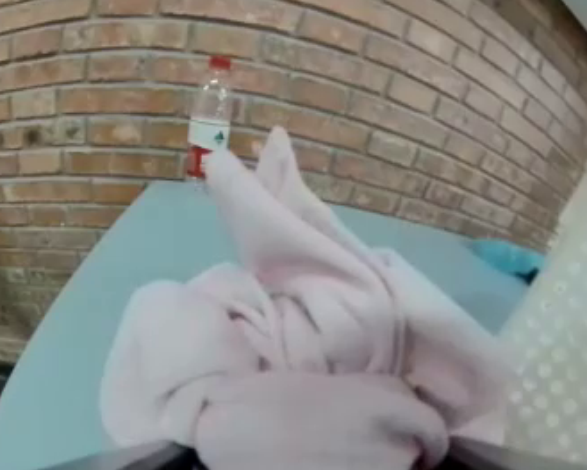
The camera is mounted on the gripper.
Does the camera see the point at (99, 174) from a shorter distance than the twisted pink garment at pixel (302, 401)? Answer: no
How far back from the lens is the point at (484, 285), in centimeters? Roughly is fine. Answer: 45 centimeters
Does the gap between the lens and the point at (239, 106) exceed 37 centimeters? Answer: yes
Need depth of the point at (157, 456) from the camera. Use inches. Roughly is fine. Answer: 2 inches
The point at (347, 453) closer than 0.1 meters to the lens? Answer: yes
